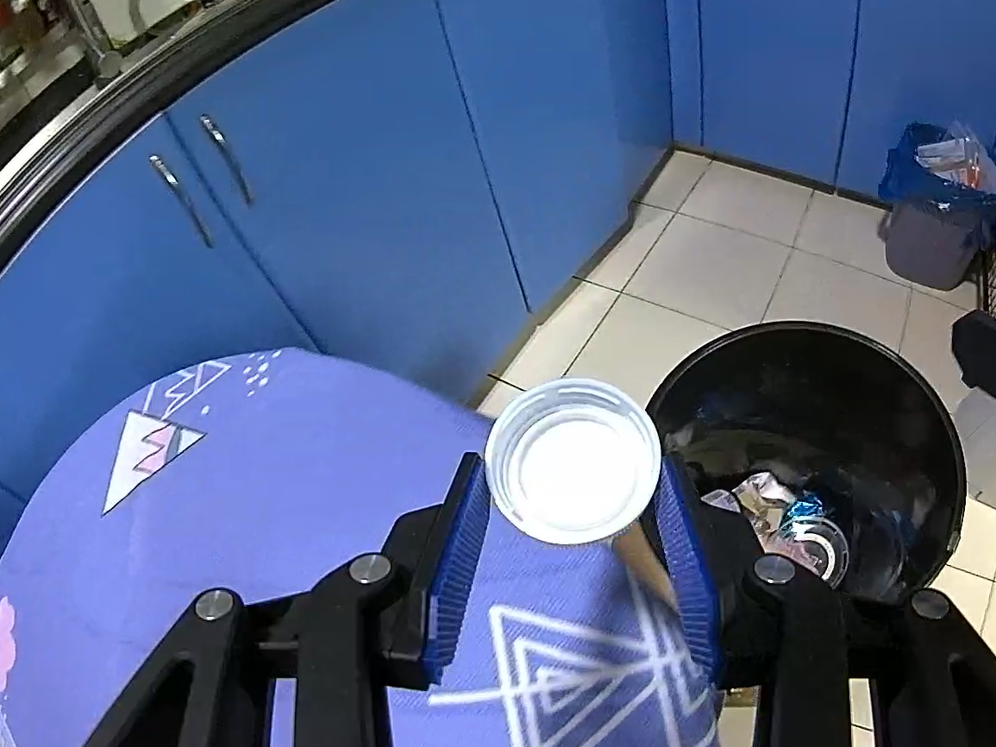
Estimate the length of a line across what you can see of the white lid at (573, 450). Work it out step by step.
Real size ≈ 4.0 cm
Edges: (573, 378), (573, 544)
Size in pixels = 544 − 378 = 166 px
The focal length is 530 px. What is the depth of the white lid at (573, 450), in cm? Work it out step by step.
Depth = focal length × real size ÷ size in pixels = 530 × 4.0 ÷ 166 = 12.8 cm
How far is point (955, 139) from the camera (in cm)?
84.8
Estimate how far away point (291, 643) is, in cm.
6.1
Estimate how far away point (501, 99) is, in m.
0.741
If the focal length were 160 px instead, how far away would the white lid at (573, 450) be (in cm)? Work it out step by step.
Depth = focal length × real size ÷ size in pixels = 160 × 4.0 ÷ 166 = 3.9 cm
